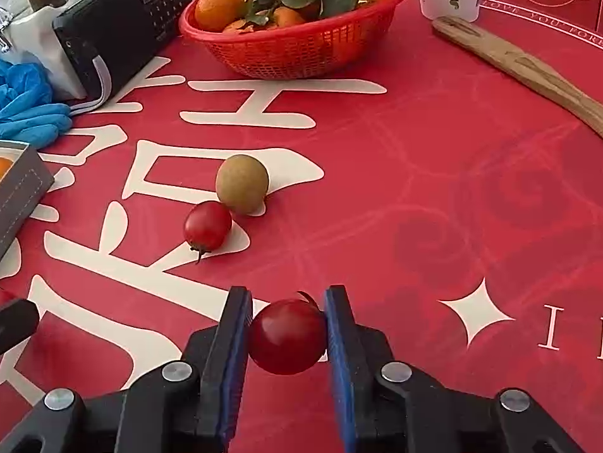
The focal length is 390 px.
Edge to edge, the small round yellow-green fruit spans 25 millimetres.
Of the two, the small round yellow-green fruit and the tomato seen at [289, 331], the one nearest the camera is the tomato.
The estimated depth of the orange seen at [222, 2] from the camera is 254 millimetres.
